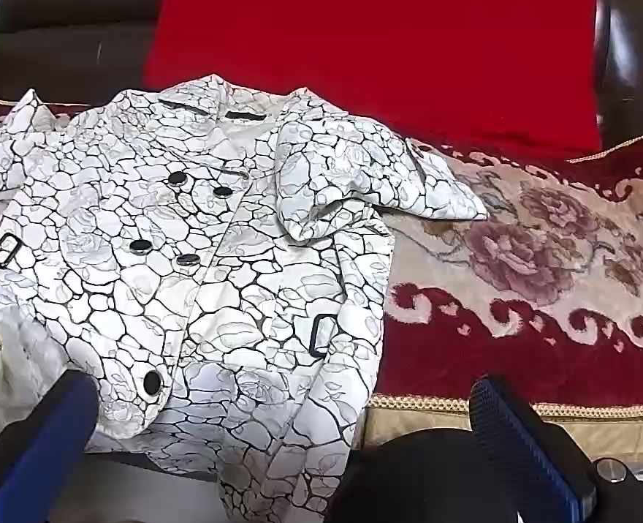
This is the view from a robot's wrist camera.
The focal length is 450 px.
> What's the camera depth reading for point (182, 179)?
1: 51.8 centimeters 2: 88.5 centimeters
1
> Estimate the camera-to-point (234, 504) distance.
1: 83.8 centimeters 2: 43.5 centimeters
2
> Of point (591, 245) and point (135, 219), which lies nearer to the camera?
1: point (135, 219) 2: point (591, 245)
1
